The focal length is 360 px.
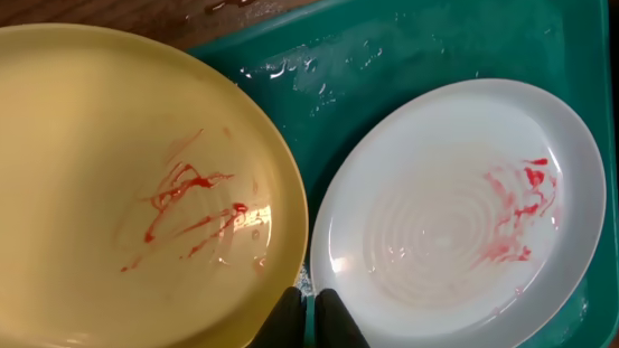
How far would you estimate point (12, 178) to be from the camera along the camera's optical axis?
162mm

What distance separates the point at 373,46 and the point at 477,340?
0.680ft

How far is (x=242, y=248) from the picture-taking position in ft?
0.651

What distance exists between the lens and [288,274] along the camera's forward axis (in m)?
0.195

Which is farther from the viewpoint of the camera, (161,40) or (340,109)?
(340,109)

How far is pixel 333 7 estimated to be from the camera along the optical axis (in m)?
0.173

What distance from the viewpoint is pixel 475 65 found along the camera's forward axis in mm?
203

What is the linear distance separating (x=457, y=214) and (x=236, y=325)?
14.7 centimetres

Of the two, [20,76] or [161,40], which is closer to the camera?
[20,76]

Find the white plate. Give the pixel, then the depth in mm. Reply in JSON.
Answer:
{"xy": [453, 199], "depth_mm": 220}

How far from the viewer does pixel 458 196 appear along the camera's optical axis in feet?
0.721

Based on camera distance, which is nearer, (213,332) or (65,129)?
(65,129)

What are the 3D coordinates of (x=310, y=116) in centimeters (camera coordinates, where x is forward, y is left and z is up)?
(19.4, -0.1, 3.0)

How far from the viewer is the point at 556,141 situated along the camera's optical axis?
21.6 cm

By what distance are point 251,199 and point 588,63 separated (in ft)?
0.671

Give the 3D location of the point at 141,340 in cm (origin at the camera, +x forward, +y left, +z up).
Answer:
(20.3, 9.5, -9.4)

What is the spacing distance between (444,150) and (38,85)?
20.0 centimetres

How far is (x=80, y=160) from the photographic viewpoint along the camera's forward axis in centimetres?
16.6
